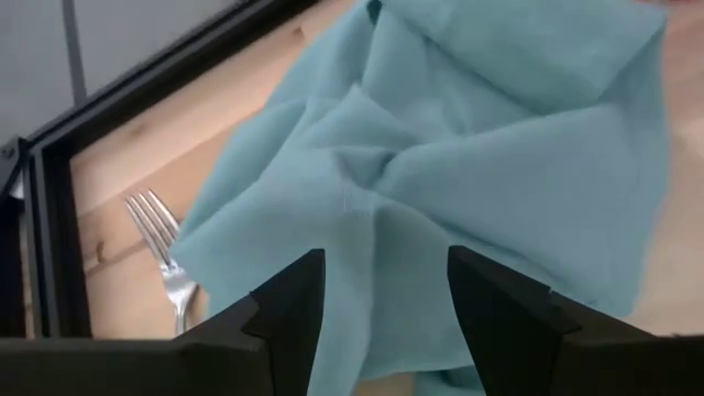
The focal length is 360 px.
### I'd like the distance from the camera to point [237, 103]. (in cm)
24.6

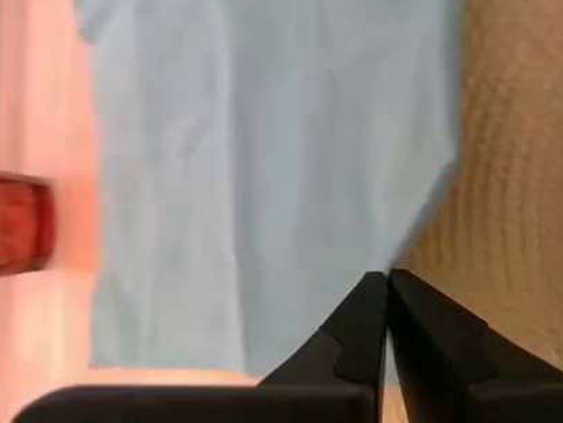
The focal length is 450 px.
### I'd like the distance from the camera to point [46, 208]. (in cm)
31.7

